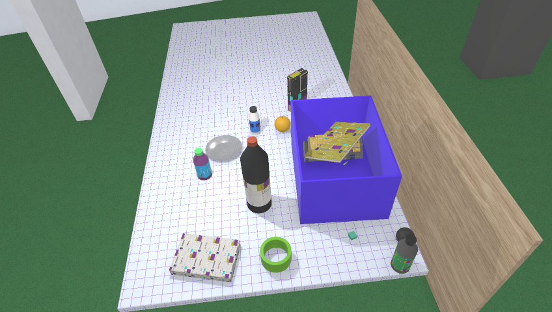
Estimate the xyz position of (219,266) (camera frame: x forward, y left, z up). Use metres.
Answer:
(1.105, 0.173, -0.336)

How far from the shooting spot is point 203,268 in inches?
43.39

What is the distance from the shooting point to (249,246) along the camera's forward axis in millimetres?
1179

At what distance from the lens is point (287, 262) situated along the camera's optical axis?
43.20 inches

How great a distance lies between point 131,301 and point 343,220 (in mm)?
700

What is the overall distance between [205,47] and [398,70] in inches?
42.06

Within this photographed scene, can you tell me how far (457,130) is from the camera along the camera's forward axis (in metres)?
1.357

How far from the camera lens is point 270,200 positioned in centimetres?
126.3

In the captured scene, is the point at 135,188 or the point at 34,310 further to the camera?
the point at 135,188

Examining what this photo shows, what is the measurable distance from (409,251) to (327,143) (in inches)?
17.21

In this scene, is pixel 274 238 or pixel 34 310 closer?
pixel 274 238

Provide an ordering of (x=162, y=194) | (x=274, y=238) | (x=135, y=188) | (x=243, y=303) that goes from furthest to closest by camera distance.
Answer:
(x=135, y=188) → (x=243, y=303) → (x=162, y=194) → (x=274, y=238)

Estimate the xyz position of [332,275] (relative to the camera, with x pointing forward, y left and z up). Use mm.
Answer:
(1100, -170, -361)

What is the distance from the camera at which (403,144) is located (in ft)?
6.141

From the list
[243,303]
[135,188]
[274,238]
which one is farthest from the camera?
[135,188]

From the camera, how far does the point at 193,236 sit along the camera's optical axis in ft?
3.882

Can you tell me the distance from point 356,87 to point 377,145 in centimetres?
140.5

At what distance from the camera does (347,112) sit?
1401 millimetres

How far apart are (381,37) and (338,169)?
100.0cm

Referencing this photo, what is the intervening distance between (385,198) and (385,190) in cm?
4.4

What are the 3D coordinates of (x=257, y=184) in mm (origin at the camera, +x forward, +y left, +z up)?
(1159, 59, -92)

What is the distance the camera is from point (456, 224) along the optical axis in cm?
143.1

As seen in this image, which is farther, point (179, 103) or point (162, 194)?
point (179, 103)
